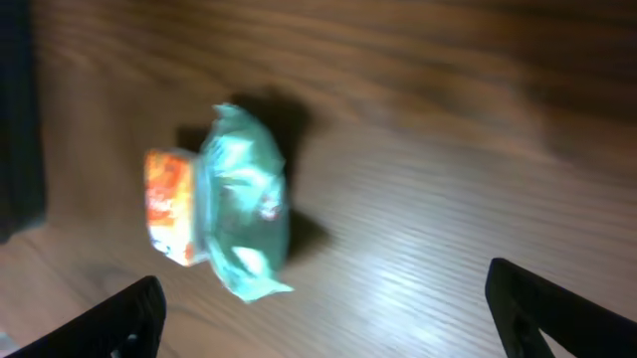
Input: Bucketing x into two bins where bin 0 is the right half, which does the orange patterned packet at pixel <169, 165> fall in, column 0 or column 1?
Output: column 1
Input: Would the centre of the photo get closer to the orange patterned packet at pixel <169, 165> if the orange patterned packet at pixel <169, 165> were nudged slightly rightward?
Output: yes
